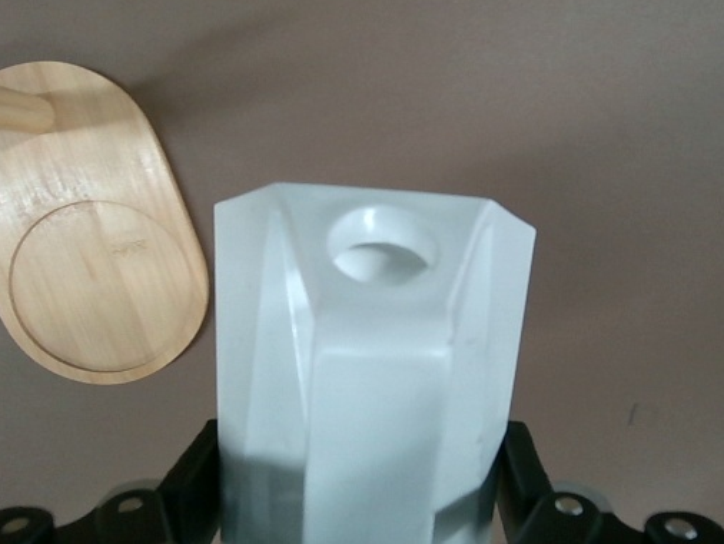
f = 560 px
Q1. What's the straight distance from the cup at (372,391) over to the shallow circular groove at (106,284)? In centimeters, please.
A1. 33.1 centimeters

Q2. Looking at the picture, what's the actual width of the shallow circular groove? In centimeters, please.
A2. 11.3 centimeters

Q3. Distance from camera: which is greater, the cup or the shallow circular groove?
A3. the shallow circular groove

